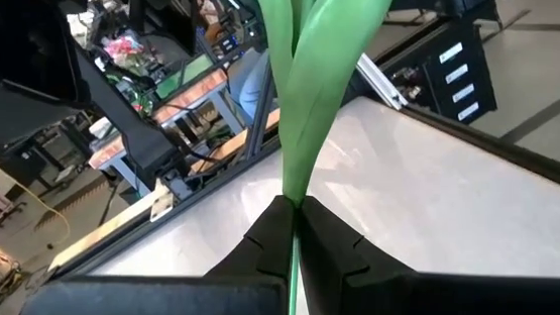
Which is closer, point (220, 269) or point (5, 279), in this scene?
point (220, 269)

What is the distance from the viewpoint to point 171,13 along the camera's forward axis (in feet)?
0.53

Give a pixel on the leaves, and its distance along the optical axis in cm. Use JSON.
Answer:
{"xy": [320, 83], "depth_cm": 9.2}

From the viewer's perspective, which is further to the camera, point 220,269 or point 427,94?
point 427,94

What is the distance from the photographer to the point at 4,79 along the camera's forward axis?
0.09 meters

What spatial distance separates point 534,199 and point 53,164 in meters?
6.00

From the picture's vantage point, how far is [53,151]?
4.91 metres

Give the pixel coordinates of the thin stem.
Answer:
(294, 274)

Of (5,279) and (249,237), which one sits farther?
(5,279)

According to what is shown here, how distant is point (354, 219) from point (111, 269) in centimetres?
44.0

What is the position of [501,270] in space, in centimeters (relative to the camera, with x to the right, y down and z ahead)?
(16.8, 8.5, 25.2)

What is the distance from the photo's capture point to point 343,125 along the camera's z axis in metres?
0.54

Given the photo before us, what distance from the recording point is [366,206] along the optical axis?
373mm

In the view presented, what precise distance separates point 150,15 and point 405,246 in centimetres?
28.1

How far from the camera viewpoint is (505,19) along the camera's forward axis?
2.28 metres

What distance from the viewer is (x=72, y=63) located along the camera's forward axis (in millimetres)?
117

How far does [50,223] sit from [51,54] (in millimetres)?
4816

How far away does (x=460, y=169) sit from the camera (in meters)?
0.35

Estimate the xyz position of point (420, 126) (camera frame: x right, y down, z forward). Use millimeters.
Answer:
(184, -40, 435)
